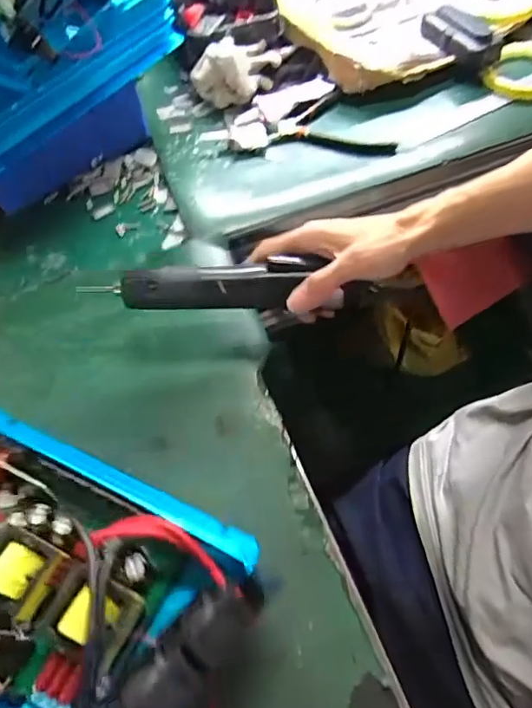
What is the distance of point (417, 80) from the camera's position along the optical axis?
60.0 cm

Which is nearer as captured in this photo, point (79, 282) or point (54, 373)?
point (54, 373)

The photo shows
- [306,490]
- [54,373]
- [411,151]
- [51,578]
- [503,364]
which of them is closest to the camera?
[51,578]

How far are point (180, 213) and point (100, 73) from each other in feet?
0.494

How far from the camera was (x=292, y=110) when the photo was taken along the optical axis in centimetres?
60.6

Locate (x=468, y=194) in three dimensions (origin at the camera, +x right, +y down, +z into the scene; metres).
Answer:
(0.161, -0.126, 0.407)

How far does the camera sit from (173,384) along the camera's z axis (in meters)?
0.445

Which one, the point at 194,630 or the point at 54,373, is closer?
the point at 194,630

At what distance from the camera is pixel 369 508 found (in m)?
0.545

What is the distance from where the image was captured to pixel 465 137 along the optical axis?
581mm

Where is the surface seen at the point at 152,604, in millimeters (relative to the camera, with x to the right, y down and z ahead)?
(-75, 166, 331)

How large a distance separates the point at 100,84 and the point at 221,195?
157 millimetres

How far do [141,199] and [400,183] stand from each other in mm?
280

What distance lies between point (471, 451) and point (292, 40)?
20.97 inches

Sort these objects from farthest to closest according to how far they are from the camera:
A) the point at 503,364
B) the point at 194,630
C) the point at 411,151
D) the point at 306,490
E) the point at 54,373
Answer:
the point at 503,364 > the point at 411,151 > the point at 54,373 > the point at 306,490 > the point at 194,630

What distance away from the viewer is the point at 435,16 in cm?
61.3

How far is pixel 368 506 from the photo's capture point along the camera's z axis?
54.6 centimetres

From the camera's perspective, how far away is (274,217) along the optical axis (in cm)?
54.1

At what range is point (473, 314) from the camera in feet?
3.712

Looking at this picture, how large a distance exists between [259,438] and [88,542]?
0.501 feet

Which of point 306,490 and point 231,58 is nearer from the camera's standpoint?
point 306,490

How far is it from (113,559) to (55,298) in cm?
28.7

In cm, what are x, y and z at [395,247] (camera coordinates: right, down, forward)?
(9.8, -8.1, 38.9)
